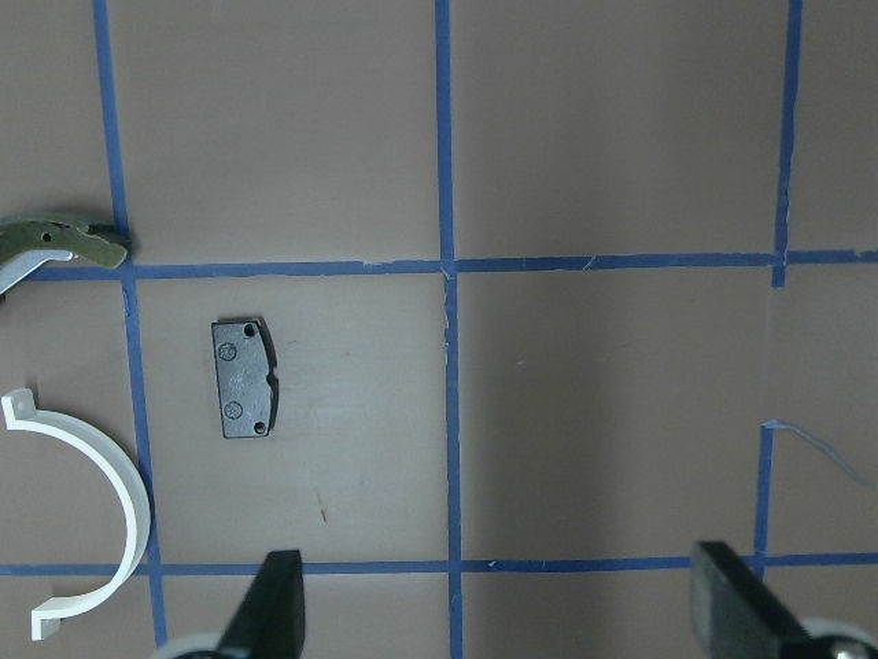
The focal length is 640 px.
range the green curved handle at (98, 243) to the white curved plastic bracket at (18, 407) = 141 millimeters
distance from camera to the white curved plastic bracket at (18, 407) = 470 millimeters
